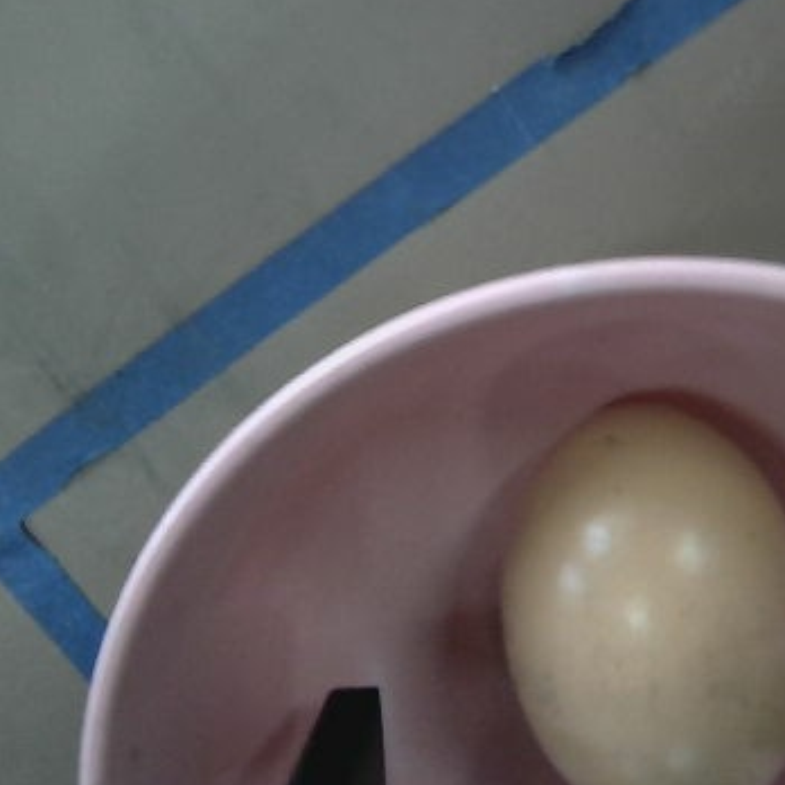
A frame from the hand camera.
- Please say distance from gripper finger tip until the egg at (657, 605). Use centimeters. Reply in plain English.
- 3.8cm in a straight line.
